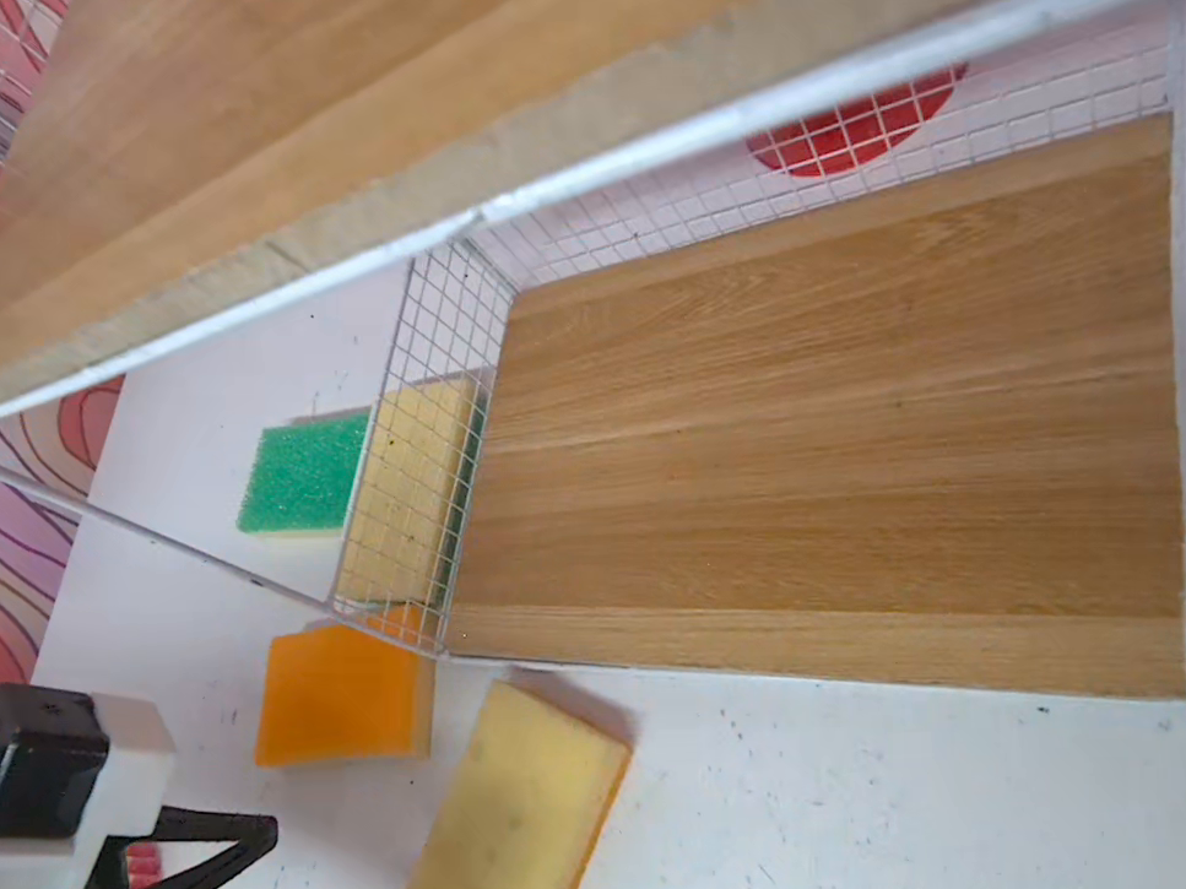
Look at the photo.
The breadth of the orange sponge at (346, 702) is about 2.6 inches.
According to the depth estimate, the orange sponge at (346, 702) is 17.1 inches from the camera.
